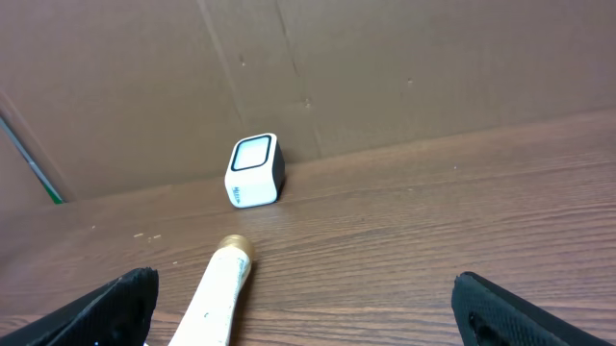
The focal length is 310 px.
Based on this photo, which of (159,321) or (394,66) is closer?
(159,321)

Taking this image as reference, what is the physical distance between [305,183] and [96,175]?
0.66 metres

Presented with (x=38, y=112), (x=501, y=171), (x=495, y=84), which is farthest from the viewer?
(x=38, y=112)

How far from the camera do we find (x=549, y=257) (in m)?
0.29

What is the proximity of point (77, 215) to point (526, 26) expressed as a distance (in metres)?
1.02

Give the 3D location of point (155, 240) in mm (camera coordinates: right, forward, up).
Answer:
(-263, 545, -122)

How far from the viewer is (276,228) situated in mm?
474

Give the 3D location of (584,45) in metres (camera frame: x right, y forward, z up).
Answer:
(0.438, 0.486, 0.198)

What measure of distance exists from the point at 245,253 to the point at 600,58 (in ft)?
2.01

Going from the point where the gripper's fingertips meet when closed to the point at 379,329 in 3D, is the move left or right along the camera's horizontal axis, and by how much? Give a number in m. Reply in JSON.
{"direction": "right", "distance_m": 0.067}

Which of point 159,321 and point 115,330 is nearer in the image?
point 115,330

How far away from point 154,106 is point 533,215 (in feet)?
2.42

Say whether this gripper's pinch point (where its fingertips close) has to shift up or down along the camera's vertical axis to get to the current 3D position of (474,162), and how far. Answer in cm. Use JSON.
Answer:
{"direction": "up", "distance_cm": 4.8}

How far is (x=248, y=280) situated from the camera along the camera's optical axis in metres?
0.39

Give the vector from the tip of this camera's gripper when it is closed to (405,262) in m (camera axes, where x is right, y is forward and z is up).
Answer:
(0.109, 0.243, -0.064)

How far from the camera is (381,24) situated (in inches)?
21.04

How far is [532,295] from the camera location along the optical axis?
0.868 ft

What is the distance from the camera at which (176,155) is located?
2.534 feet

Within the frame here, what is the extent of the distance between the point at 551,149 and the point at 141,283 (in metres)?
0.55

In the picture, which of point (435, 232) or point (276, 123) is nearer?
point (435, 232)

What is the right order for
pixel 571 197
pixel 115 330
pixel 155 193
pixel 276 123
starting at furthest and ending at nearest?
1. pixel 155 193
2. pixel 276 123
3. pixel 571 197
4. pixel 115 330

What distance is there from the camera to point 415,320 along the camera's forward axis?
0.28 m

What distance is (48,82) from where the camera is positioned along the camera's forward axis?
0.76 metres

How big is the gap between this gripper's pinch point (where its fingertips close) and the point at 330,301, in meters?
0.25

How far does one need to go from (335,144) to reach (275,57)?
21.2cm

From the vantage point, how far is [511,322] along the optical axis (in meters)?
0.07

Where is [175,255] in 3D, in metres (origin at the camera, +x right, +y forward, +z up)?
(-0.202, 0.485, -0.131)
